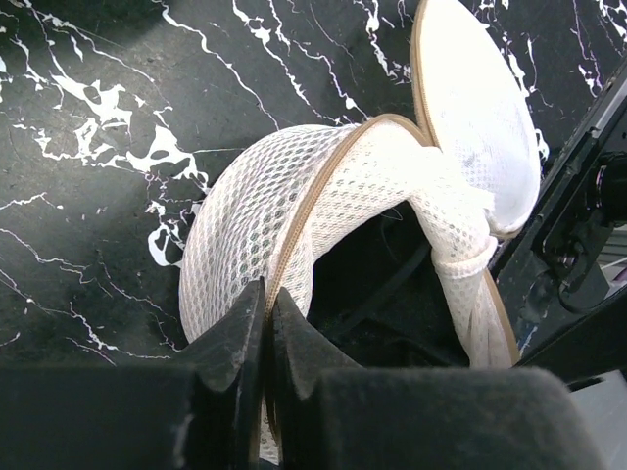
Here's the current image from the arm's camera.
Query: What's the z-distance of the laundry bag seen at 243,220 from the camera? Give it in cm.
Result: About 16.4 cm.
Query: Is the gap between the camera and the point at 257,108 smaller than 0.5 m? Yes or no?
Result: Yes.
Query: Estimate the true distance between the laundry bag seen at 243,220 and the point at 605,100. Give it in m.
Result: About 0.403 m.
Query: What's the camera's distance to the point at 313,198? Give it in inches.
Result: About 6.0 in.
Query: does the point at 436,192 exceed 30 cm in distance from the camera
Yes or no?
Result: No.
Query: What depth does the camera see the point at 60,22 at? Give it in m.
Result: About 0.191 m.
